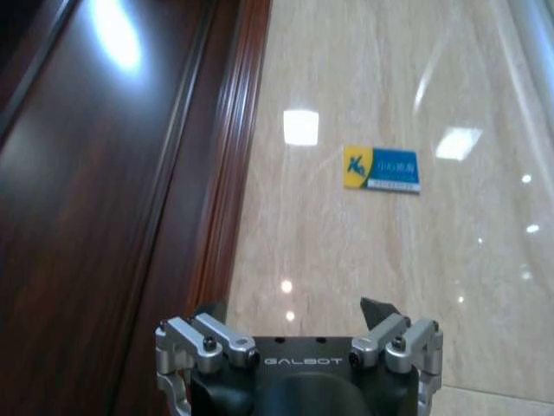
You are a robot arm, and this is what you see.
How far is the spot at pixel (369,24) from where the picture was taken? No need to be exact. 59 cm.
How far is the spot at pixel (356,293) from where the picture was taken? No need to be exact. 39 cm.
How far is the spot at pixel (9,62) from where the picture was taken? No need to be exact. 74 cm.
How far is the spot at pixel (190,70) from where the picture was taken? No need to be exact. 70 cm.
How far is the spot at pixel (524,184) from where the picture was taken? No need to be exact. 44 cm.
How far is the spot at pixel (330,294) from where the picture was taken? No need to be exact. 39 cm.
